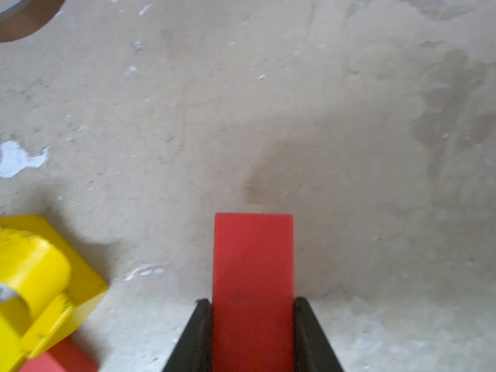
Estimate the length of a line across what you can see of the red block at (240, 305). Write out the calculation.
Actual span ≈ 2.7 cm
Endpoints: (212, 305), (292, 306)
Span in the image = √((292 - 212)² + (306 - 305)²) = 80 px
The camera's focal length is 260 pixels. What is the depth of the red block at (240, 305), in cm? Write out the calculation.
Distance = focal length · actual span / span in the image = 260 · 2.7 / 80 = 8.8 cm
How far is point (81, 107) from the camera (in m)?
0.154
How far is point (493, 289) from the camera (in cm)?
13.3
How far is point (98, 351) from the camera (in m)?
0.138
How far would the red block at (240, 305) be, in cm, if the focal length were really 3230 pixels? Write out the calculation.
Distance = focal length · actual span / span in the image = 3230 · 2.7 / 80 = 109.0 cm
